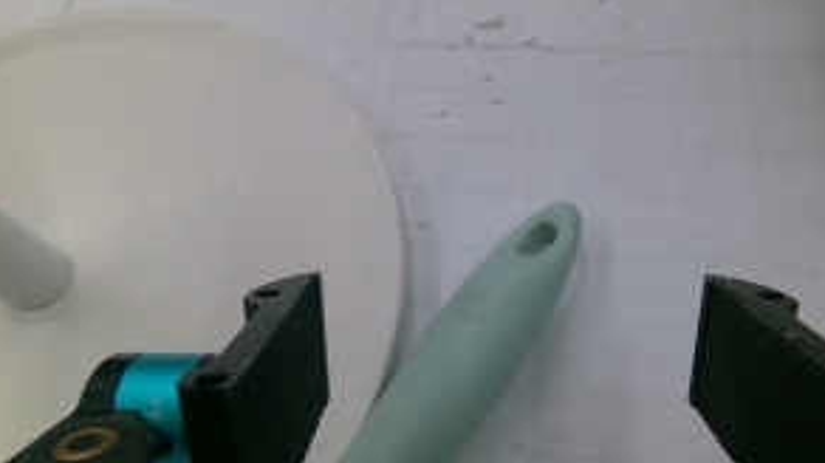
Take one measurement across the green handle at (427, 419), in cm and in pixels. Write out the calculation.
True span ≈ 2.3 cm
Edge pixels: (386, 390), (462, 445)
Apparent span = √((462 - 386)² + (445 - 390)²) = 94 px
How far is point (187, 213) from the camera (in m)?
0.183
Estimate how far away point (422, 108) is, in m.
0.207
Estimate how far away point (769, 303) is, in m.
0.093
